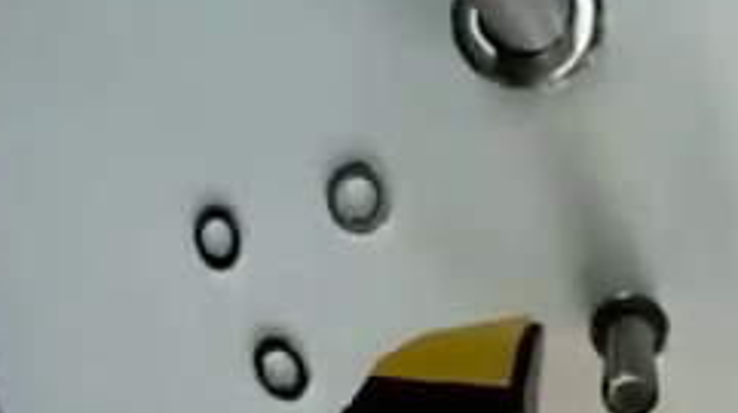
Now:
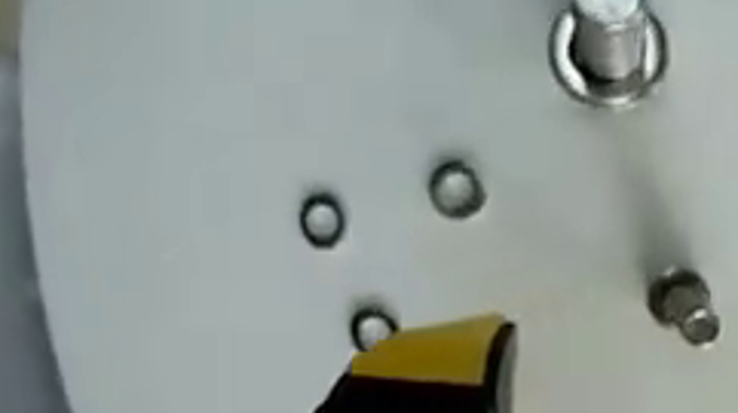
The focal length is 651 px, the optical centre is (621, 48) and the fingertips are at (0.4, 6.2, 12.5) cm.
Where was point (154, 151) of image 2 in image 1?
[66, 165]
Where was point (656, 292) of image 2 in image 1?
[601, 319]
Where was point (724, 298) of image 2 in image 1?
[684, 316]
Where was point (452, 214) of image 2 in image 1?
[353, 227]
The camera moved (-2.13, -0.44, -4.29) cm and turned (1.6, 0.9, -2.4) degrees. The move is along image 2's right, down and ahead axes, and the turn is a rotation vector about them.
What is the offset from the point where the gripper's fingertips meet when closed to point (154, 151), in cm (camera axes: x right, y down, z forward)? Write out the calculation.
Same point in image 1: (66, 165)
Lens distortion: too large to triangulate
Depth by eye ≈ 20.2 cm
Right of the camera ≈ -18.0 cm
Down from the camera ≈ 4.0 cm
Offset = (right, down, depth) − fingertips = (-18.0, 4.0, 20.2) − (0.4, 6.2, 12.5) = (-18.4, -2.2, 7.7) cm
If I closed now, would that point be between the fingertips? no
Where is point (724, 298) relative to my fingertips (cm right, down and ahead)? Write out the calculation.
Same point in image 1: (684, 316)
Lens distortion: large, but it has little effect on this depth
Without the rotation = (684, 316) rotated by (-1.6, -0.9, 2.4) degrees = (663, 339)
Disparity in x = 663 − 724 = -61 px
Pixels from centre = 663 − 621 = 42 px
Depth = (focal length × move right − pixels from centre × move ahead) ÷ disparity = (651 × (-2.13) − 42 × (-4.29)) ÷ (-61) = (-1386.63 − (-180.18)) ÷ (-61) = -1206.45 ÷ (-61) = 19.8 cm
Right of the camera ≈ 3.3 cm
Down from the camera ≈ 8.1 cm
Offset = (right, down, depth) − fingertips = (3.3, 8.1, 19.8) − (0.4, 6.2, 12.5) = (2.9, 1.9, 7.3) cm
If I closed now, would that point be between the fingertips? no
